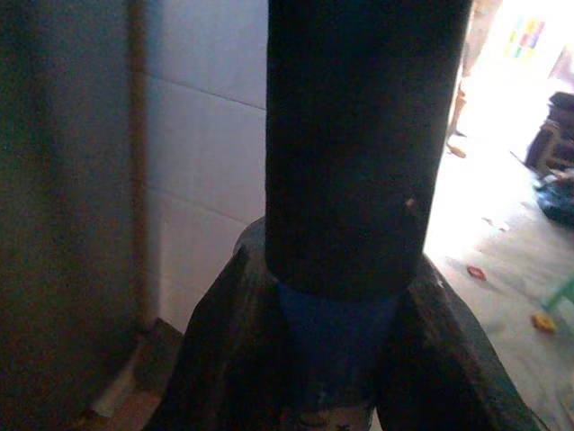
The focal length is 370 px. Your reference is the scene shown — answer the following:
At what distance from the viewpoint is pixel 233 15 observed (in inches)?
23.11

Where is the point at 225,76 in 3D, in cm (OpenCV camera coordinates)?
(-10.7, -24.2, 63.3)

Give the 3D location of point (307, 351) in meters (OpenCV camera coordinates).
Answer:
(0.004, 0.024, 0.064)

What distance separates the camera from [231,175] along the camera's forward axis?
0.711 meters

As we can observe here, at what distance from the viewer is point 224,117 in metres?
0.667

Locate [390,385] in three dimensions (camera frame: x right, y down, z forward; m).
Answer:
(0.019, 0.031, 0.067)

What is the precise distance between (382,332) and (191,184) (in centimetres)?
73.2

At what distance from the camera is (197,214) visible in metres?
0.786

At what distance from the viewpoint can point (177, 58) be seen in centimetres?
65.4

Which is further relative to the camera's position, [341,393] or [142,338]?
[142,338]

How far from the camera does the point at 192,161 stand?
0.733 metres

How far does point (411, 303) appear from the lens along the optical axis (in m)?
0.064

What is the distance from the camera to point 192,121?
0.695 meters

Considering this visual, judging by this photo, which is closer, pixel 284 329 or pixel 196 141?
pixel 284 329

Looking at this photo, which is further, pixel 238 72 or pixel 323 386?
pixel 238 72

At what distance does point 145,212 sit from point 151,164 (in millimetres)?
127

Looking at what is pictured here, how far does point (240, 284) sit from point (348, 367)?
0.024 m

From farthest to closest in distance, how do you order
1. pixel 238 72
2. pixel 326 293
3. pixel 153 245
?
pixel 153 245
pixel 238 72
pixel 326 293

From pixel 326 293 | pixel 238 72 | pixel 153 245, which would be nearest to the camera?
pixel 326 293

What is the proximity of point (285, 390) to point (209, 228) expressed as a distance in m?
0.740

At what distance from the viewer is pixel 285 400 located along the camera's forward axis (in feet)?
0.228

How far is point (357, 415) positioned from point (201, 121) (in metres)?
0.677

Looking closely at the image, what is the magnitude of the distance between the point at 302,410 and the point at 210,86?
0.656m
